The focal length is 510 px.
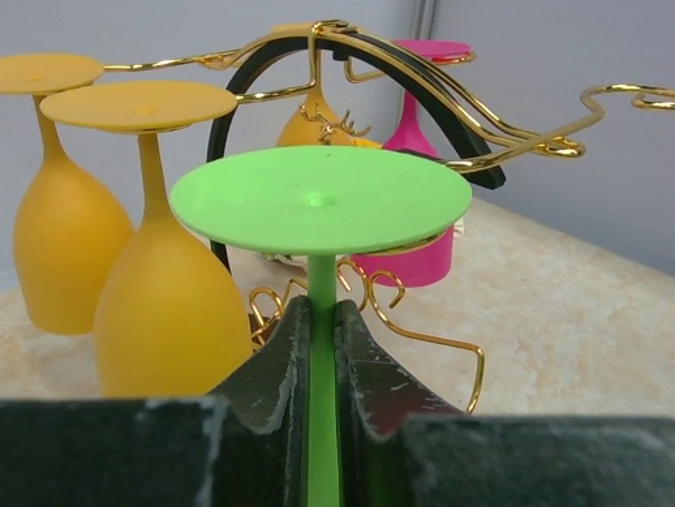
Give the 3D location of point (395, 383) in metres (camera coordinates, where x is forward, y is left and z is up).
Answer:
(0.087, -0.010, -0.022)

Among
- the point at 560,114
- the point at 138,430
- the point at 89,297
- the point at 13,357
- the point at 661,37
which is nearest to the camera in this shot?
the point at 138,430

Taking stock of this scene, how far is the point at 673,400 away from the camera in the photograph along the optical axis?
1.542 ft

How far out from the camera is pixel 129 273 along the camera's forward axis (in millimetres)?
225

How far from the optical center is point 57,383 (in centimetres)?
41.0

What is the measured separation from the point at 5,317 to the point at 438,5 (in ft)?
2.489

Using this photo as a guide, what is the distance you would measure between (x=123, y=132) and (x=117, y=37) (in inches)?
16.40

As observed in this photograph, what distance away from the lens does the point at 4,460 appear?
32 mm

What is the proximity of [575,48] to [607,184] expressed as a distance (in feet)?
0.646

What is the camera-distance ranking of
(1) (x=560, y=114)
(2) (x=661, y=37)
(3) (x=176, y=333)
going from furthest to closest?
(1) (x=560, y=114) > (2) (x=661, y=37) > (3) (x=176, y=333)

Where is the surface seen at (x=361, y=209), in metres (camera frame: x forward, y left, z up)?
(0.116, -0.005, 0.010)

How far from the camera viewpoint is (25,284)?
12.63 inches

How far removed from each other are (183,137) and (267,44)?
362 mm

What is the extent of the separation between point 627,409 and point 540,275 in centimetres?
21.4

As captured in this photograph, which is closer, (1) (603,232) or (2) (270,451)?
(2) (270,451)

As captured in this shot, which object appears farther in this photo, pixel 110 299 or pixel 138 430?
pixel 110 299

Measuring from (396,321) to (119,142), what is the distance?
0.367 m

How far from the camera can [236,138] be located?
2.251 ft

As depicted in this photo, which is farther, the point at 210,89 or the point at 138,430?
the point at 210,89

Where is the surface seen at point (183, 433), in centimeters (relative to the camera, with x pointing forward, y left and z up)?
(3.3, 1.0, -1.2)

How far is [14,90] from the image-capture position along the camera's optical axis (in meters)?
0.250

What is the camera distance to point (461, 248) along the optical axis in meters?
0.677

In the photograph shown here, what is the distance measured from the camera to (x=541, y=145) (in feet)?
0.685
